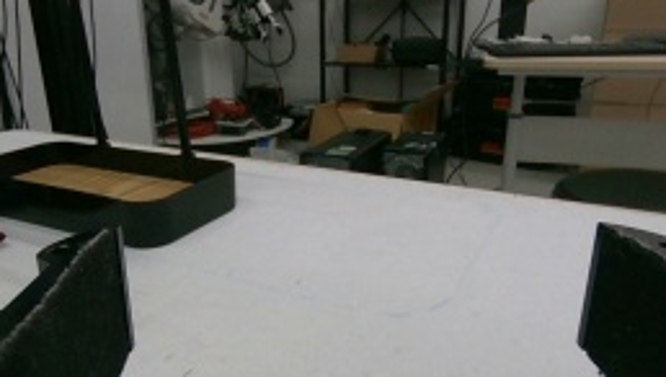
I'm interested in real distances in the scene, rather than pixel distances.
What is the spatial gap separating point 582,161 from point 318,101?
1.733 metres

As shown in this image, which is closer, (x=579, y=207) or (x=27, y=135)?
(x=579, y=207)

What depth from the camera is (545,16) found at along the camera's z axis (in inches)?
117.14

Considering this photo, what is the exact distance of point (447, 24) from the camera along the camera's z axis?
292.9 centimetres

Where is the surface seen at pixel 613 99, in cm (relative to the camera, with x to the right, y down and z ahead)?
(111.5, -35.0, 235.2)

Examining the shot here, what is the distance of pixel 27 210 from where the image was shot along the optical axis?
36.5cm

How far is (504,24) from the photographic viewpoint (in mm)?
1791

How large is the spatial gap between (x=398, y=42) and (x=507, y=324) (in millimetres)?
2872

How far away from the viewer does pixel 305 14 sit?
3245 mm

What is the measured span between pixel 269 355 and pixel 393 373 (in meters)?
0.051

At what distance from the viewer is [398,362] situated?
0.223 metres

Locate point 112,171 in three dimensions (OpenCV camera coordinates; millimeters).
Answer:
(-181, -14, 450)

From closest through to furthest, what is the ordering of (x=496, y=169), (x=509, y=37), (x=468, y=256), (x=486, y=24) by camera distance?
(x=468, y=256) → (x=509, y=37) → (x=496, y=169) → (x=486, y=24)

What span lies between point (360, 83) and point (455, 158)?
2.329 feet

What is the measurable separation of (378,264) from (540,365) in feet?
0.354

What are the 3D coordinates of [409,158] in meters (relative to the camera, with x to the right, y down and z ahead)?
(0.236, -0.090, 1.801)

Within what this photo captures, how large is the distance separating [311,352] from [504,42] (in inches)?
57.33

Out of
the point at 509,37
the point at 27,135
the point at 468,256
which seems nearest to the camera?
the point at 468,256

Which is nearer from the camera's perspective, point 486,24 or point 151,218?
point 151,218

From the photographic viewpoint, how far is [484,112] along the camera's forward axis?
282.6 centimetres

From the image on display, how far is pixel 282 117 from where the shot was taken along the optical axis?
2.934m

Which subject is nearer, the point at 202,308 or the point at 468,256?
the point at 202,308

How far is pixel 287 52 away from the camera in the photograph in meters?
3.327
